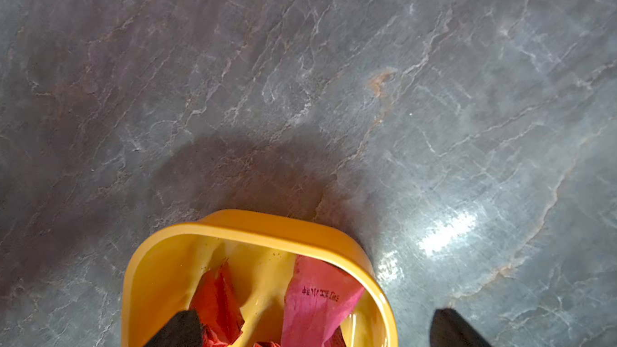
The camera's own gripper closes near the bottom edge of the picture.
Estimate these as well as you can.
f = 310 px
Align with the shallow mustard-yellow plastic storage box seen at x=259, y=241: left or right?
Left.

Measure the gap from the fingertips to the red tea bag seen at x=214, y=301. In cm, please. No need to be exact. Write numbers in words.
Fourteen centimetres.

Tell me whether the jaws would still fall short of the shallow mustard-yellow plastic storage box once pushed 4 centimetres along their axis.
Yes.

